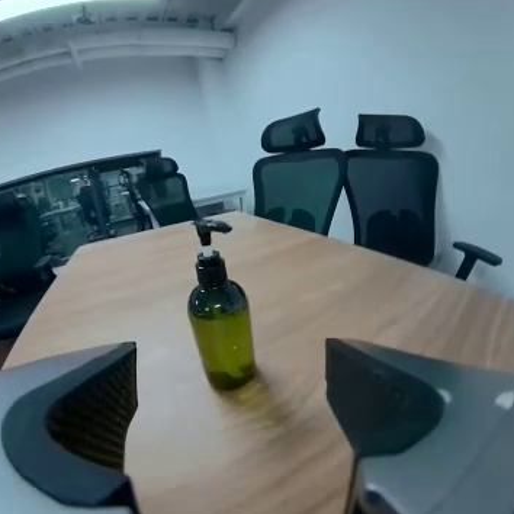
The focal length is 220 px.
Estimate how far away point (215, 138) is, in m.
2.458
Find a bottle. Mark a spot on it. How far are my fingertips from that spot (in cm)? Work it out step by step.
Where the fingertips would meet: pixel (258, 342), depth ~ 11.0 cm
Bottle: pixel (221, 327), depth ~ 16.2 cm
Forward = object depth - fingertip depth = 16.2 - 11.0 = 5.2 cm
Right of the fingertips ~ -2.5 cm
Down from the fingertips ~ 1.3 cm
Straight-line distance = sqrt(forward**2 + right**2 + down**2) = sqrt(5.2**2 + (-2.5)**2 + 1.3**2) = 5.9 cm
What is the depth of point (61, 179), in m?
1.968
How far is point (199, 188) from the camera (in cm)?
267.3
